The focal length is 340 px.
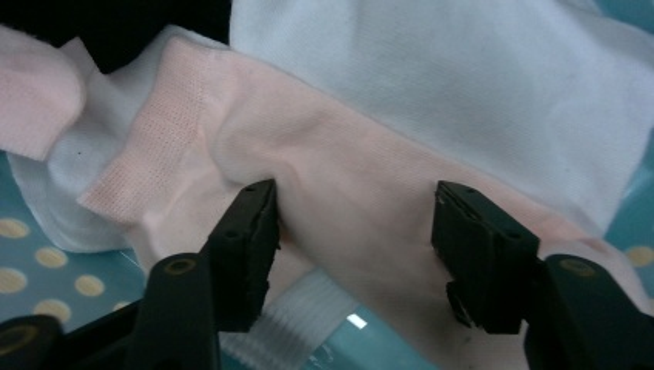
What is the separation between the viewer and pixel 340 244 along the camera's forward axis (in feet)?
0.308

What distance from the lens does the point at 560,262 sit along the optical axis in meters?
0.066

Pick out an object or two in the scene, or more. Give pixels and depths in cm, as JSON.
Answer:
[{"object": "pink sock", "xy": [347, 176], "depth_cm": 9.0}]

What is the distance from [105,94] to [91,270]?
60mm

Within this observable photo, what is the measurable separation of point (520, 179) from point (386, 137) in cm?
4.1

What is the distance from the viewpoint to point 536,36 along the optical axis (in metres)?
0.104

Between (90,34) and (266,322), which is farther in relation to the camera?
(266,322)

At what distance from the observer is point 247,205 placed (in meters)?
0.081

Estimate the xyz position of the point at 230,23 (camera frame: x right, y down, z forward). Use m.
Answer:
(-0.028, -0.047, 0.097)

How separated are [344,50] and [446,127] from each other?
0.116 feet

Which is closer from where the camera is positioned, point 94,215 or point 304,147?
point 304,147

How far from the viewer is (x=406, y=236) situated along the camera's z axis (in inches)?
3.73

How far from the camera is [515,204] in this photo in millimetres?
94

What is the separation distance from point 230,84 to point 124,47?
0.109 feet

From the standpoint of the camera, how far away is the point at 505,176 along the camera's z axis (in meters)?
0.093

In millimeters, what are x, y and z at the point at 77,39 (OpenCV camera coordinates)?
(-77, -45, 103)

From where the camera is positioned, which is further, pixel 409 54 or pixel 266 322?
pixel 266 322

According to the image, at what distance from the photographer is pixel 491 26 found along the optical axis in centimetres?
10.1
